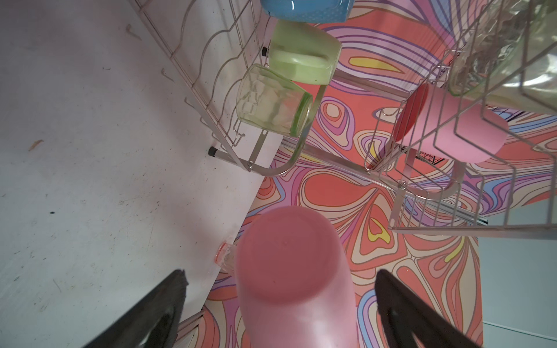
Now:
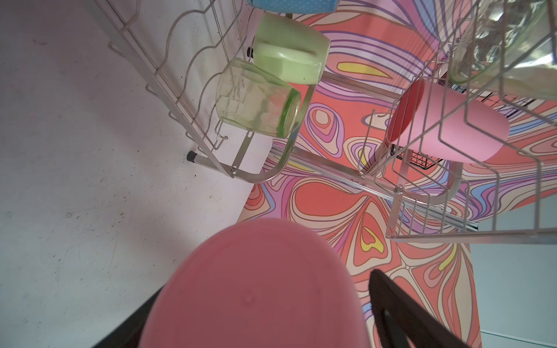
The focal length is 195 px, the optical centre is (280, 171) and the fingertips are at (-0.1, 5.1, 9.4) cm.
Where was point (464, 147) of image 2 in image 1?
[456, 154]
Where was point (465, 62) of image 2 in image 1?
[465, 73]
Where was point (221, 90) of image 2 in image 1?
[241, 94]
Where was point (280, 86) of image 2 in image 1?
[294, 90]
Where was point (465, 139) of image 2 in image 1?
[456, 147]
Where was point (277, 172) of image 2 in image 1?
[289, 167]
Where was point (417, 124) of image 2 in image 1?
[418, 128]
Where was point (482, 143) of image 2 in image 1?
[471, 152]
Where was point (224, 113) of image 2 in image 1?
[242, 114]
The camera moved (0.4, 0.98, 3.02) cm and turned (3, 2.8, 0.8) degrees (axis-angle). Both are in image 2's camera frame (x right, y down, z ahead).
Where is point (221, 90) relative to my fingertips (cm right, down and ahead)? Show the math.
In image 1: (241, 94)
Lens distortion: small, but non-square pixels can throw off triangulation
Depth by eye ~ 23.5 cm
Right of the camera ~ -7.1 cm
Down from the camera ~ -9.2 cm
Offset = (right, down, depth) - fingertips = (-7.1, -9.2, 23.5) - (-0.1, 5.1, 9.4) = (-7.0, -14.3, 14.1) cm
Between the fingers? no
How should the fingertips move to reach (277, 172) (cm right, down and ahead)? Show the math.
In image 1: (289, 167)
Lens distortion: small
Corrected for the turn = (289, 167) rotated by (-3, -2.8, -0.8) degrees = (279, 177)
Disparity in y = 177 - 172 = 5 px, too small to triangulate
Depth by eye ~ 30.1 cm
Right of the camera = (x - centre x) * depth / focal length = (277 - 280) * 30.1 / 195 = -0.5 cm
Down from the camera = (y - centre y) * depth / focal length = (172 - 171) * 30.1 / 195 = 0.2 cm
Offset = (right, down, depth) - fingertips = (-0.5, 0.2, 30.1) - (-0.1, 5.1, 9.4) = (-0.4, -4.9, 20.7) cm
Between the fingers? no
